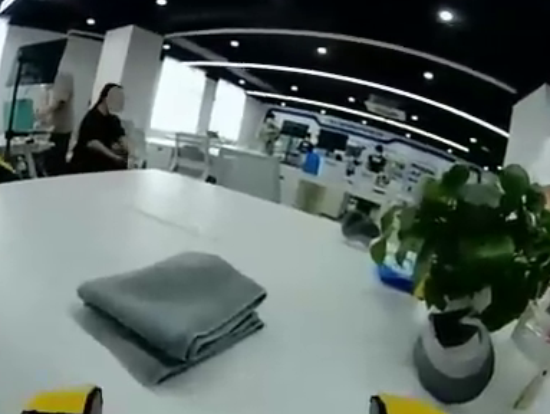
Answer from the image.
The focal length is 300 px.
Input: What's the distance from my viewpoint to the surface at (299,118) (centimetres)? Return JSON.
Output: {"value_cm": 628.2}
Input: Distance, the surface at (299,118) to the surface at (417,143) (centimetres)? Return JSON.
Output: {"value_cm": 250.4}
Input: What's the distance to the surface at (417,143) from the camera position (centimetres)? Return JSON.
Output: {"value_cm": 565.5}
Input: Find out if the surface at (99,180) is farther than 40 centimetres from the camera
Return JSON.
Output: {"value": true}
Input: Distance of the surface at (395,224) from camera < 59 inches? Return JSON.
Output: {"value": true}
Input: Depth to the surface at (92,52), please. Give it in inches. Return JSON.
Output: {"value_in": 144.8}
